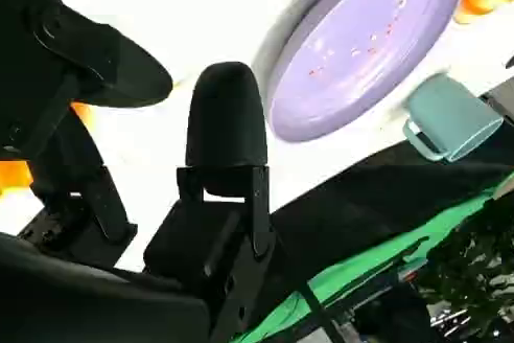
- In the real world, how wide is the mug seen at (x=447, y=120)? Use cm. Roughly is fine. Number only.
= 12
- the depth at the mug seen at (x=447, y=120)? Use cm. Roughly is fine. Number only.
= 50
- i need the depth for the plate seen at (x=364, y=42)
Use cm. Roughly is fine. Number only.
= 36
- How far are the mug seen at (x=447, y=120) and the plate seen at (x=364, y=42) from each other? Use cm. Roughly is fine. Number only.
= 21
